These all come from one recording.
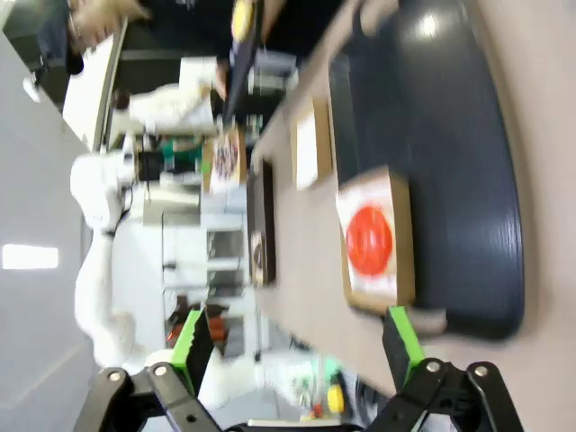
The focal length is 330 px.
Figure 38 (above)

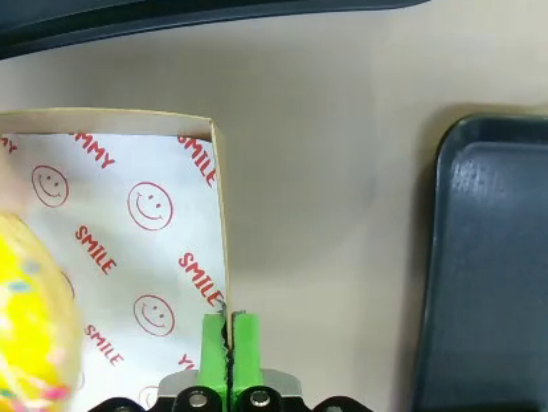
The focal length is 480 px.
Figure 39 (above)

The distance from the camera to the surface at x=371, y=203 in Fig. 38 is 0.38 m.
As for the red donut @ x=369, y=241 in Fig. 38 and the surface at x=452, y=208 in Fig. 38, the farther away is the red donut @ x=369, y=241 in Fig. 38.
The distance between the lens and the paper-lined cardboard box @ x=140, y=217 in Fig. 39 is 0.17 m.
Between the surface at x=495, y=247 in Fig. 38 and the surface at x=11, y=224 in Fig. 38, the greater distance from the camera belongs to the surface at x=11, y=224 in Fig. 38.
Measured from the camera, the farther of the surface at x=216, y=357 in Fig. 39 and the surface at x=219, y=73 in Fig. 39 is the surface at x=219, y=73 in Fig. 39.
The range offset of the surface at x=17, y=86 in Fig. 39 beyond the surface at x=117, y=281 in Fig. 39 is 0.13 m.
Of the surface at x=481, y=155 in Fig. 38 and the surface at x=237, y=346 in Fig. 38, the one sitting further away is the surface at x=237, y=346 in Fig. 38.
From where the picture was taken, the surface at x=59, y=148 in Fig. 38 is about 2.66 m away.
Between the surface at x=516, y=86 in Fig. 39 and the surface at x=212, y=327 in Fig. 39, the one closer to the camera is the surface at x=212, y=327 in Fig. 39.
